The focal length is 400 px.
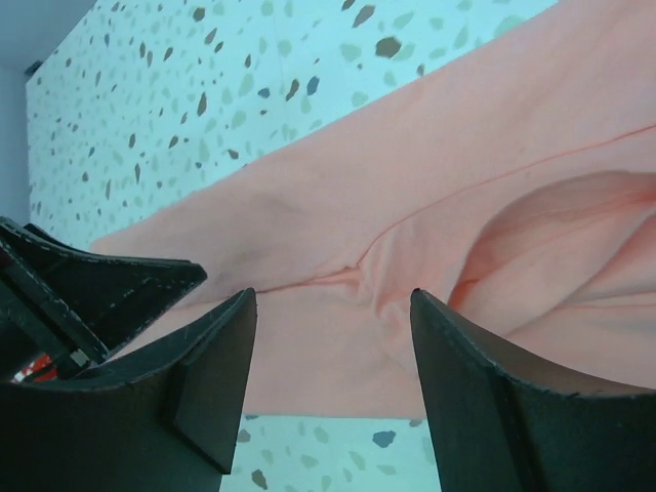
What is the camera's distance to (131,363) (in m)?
0.081

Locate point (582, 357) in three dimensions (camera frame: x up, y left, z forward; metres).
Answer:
(-0.057, -0.135, 0.218)

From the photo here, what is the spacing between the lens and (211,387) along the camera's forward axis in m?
0.096

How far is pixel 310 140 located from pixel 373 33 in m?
0.094

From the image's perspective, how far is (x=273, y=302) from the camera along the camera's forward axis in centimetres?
34.9

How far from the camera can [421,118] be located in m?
0.276

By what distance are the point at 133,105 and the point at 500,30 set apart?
0.437 meters

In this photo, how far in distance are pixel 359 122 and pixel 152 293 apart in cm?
19.3

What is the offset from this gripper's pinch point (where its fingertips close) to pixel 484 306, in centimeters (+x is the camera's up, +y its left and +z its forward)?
(-1.6, -9.2, 9.8)

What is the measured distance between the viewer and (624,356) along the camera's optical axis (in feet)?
0.681

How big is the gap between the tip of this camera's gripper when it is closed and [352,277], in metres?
0.156

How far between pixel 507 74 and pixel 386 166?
3.75 inches

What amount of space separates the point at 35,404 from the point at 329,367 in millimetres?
282

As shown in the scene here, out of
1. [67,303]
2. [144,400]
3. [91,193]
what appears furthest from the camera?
[91,193]

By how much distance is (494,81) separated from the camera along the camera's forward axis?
249mm

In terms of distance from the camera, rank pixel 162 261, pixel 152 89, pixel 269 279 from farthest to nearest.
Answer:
pixel 152 89 > pixel 269 279 > pixel 162 261

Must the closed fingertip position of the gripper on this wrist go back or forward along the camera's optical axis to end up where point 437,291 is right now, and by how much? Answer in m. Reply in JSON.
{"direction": "forward", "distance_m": 0.114}

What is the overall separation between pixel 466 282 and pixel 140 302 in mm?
211

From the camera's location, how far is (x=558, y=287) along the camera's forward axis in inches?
8.88

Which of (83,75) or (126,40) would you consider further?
(83,75)

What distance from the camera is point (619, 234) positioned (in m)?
0.208

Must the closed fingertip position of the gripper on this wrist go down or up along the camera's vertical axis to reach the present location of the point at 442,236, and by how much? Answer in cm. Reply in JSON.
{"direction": "up", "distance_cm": 2.9}

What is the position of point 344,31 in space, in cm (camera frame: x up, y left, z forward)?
(17.6, -0.7, 31.8)

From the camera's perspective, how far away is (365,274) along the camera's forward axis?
0.294m

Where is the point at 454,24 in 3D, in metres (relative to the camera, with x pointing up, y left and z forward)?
(0.152, -0.079, 0.266)

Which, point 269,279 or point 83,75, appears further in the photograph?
point 83,75

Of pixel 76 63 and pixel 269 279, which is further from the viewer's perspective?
pixel 76 63
